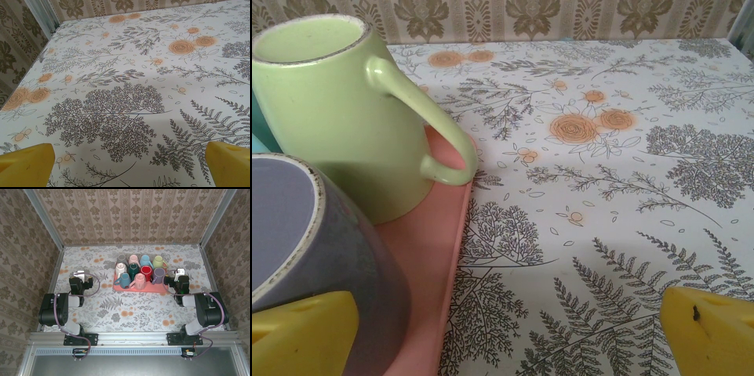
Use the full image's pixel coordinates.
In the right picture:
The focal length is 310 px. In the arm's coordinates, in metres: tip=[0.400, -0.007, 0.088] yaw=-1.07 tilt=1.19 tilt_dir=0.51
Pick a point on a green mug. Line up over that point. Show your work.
Green mug: at (346, 126)
Where the gripper would land: (512, 363)
Gap right in the image ≈ -0.077 m
Gap up in the image ≈ 0.087 m
Image right, in the arm's axes = (cos(yaw), sin(yaw)) = (cos(-1.07), sin(-1.07)) = (0.480, -0.877)
Image up, in the arm's axes = (-sin(yaw), cos(yaw)) = (0.877, 0.480)
Move = gap right * image right + gap up * image up = -0.077 * (0.480, -0.877) + 0.087 * (0.877, 0.480) = (0.039, 0.109) m
Goal = tip + move = (0.400, -0.007) + (0.039, 0.109) = (0.439, 0.102) m
Length of the move = sqrt(0.039^2 + 0.109^2) = 0.116 m
Lined up before moving (within 0.02 m)? 0.116 >= 0.02, so no
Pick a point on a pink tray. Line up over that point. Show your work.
Pink tray: at (436, 259)
Where the gripper would land: (512, 363)
Gap right in the image ≈ -0.044 m
Gap up in the image ≈ 0.056 m
Image right, in the arm's axes = (cos(yaw), sin(yaw)) = (cos(-1.07), sin(-1.07)) = (0.480, -0.877)
Image up, in the arm's axes = (-sin(yaw), cos(yaw)) = (0.877, 0.480)
Move = gap right * image right + gap up * image up = -0.044 * (0.480, -0.877) + 0.056 * (0.877, 0.480) = (0.028, 0.065) m
Goal = tip + move = (0.400, -0.007) + (0.028, 0.065) = (0.428, 0.058) m
Length of the move = sqrt(0.028^2 + 0.065^2) = 0.071 m
Lined up before moving (within 0.02 m)? 0.071 >= 0.02, so no
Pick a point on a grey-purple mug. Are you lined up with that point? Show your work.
Grey-purple mug: at (299, 234)
Where the gripper would land: (512, 363)
Gap right in the image ≈ -0.063 m
Gap up in the image ≈ 0.015 m
Image right, in the arm's axes = (cos(yaw), sin(yaw)) = (cos(-1.07), sin(-1.07)) = (0.480, -0.877)
Image up, in the arm's axes = (-sin(yaw), cos(yaw)) = (0.877, 0.480)
Move = gap right * image right + gap up * image up = -0.063 * (0.480, -0.877) + 0.015 * (0.877, 0.480) = (-0.017, 0.062) m
Goal = tip + move = (0.400, -0.007) + (-0.017, 0.062) = (0.383, 0.055) m
Length of the move = sqrt((-0.017)^2 + 0.062^2) = 0.064 m
Lined up (within 0.02 m)? 0.064 >= 0.02, so no
